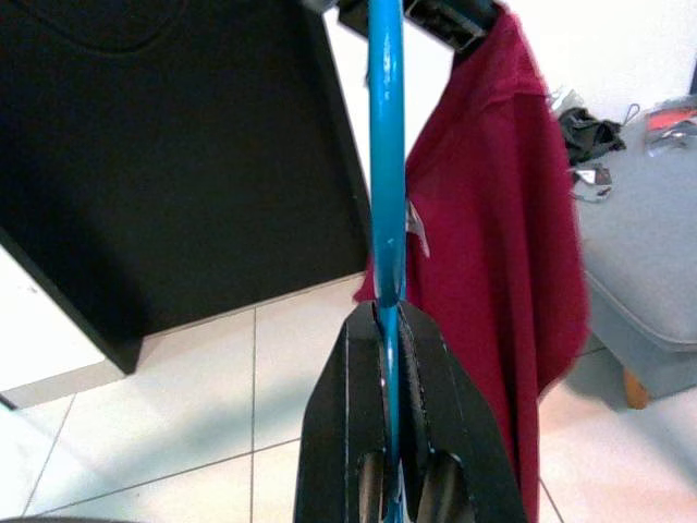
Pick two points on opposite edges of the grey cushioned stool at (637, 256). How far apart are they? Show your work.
True size ≈ 63.1 cm
Edge pixels: (637, 118), (637, 406)
Apparent size = 406 - 118 = 288 px
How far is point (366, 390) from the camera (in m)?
0.073
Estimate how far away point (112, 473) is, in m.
1.046
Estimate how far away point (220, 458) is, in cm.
101.6
